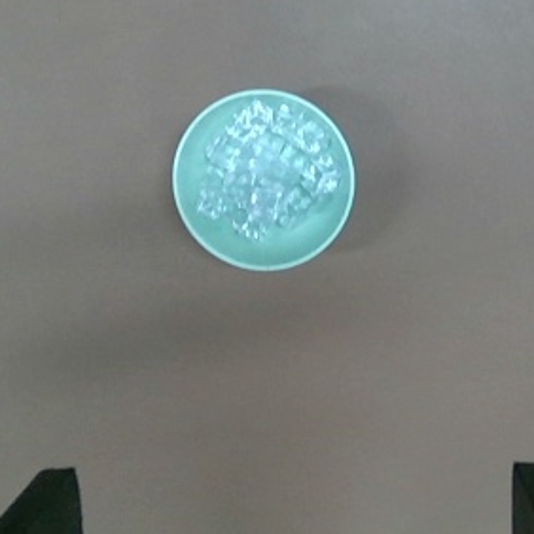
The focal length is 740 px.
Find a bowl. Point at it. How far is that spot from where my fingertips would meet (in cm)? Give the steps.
Where the fingertips would meet: at (296, 478), depth ≈ 16.4 cm
Bowl: at (267, 178), depth ≈ 56.0 cm
Ahead = object depth - fingertip depth = 56.0 - 16.4 = 39.6 cm
Right of the fingertips ≈ -4.8 cm
Down from the fingertips ≈ -8.4 cm
Straight-line distance = √(ahead² + right² + down²) = √(39.6² + (-4.8)² + (-8.4)²) = 40.8 cm
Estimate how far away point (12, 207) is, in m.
0.599
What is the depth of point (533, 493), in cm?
13.3
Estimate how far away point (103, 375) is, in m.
0.625
